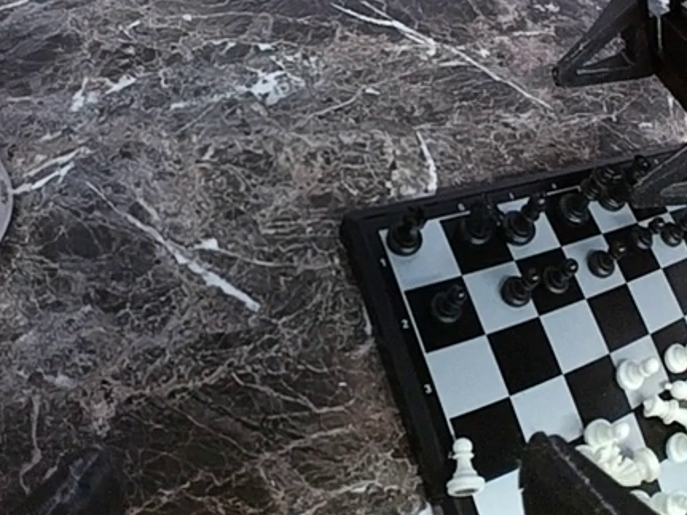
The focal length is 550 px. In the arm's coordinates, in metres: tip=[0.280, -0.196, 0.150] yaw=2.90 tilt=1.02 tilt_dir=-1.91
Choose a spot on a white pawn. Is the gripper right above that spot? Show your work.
White pawn: at (464, 483)
Going straight down, the gripper lands at: (274, 497)
Offset right in the image ≈ 0.074 m
Offset up in the image ≈ 0.001 m
Image right, in the arm's axes = (cos(yaw), sin(yaw)) = (cos(2.90), sin(2.90)) = (-0.971, 0.239)
Image up, in the arm's axes = (-sin(yaw), cos(yaw)) = (-0.239, -0.971)
Move = offset right × image right + offset up × image up = 0.074 × (-0.971, 0.239) + 0.001 × (-0.239, -0.971) = (-0.072, 0.017) m
Target = tip + move = (0.280, -0.196) + (-0.072, 0.017) = (0.208, -0.179) m
Distance to move = √((-0.072)² + 0.017²) = 0.074 m
Lined up (within 0.02 m)? 0.074 ≥ 0.02, so no
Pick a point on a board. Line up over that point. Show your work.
Board: at (504, 375)
Going straight down, the gripper lands at: (274, 497)
Offset right in the image ≈ 0.103 m
Offset up in the image ≈ 0.049 m
Image right, in the arm's axes = (cos(yaw), sin(yaw)) = (cos(2.90), sin(2.90)) = (-0.971, 0.239)
Image up, in the arm's axes = (-sin(yaw), cos(yaw)) = (-0.239, -0.971)
Move = offset right × image right + offset up × image up = 0.103 × (-0.971, 0.239) + 0.049 × (-0.239, -0.971) = (-0.112, -0.023) m
Target = tip + move = (0.280, -0.196) + (-0.112, -0.023) = (0.168, -0.219) m
Distance to move = √((-0.112)² + (-0.023)²) = 0.114 m
Lined up to begin with (within 0.02 m)? 0.114 ≥ 0.02, so no
